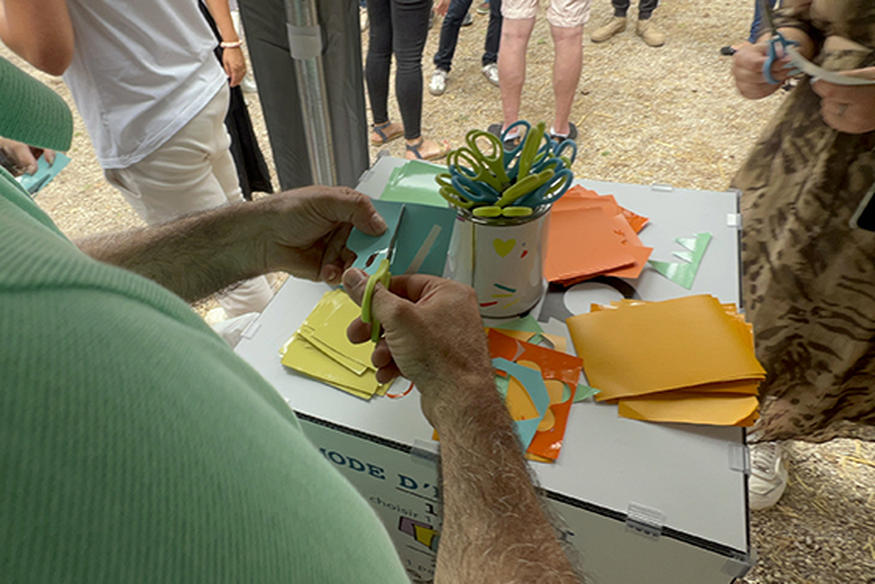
Depth check: is the teal paper scrap at pixel (410, 239) in front of the scissors with blue handle at pixel (775, 44) from the camera's point of view?
Answer: Yep.
how far is the teal paper scrap at pixel (410, 239) from the scissors with blue handle at pixel (775, 44) in real life
Tell me briefly.
Answer: About 48.9 centimetres apart.
Is distance camera to the pair of scissors at pixel (382, 280) smaller than 29 centimetres?
Answer: Nope.
